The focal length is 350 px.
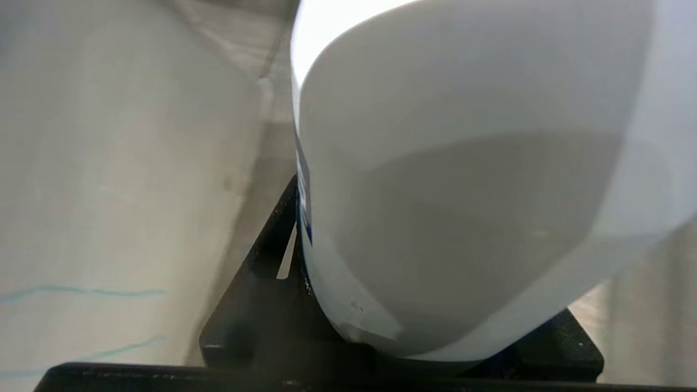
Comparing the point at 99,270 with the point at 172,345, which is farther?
the point at 172,345

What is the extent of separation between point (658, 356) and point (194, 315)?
0.418 metres

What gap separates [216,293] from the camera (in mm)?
343

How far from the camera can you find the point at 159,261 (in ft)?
0.859

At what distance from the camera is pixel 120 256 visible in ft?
0.739

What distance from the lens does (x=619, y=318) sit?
0.304 m

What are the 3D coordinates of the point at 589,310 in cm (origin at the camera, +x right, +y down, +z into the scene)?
(21.2, 10.0, 30.5)

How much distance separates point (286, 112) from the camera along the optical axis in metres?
0.391

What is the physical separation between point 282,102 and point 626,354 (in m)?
0.408

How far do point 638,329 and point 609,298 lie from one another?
3.5cm

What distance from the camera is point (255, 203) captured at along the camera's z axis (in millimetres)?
366

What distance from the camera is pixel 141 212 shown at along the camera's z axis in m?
0.236

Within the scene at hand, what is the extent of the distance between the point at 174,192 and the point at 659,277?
0.429 meters

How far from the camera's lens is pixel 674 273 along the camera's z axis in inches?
12.63

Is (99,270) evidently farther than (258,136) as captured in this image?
No

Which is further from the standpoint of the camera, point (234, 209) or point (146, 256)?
point (234, 209)

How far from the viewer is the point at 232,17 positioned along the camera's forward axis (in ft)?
1.365

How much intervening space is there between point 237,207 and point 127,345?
0.154 meters

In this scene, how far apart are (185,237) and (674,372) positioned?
43.1 cm

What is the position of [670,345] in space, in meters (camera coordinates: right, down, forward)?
(0.282, 0.131, 0.304)

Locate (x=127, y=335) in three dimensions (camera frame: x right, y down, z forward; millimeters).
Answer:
(-156, 97, 244)
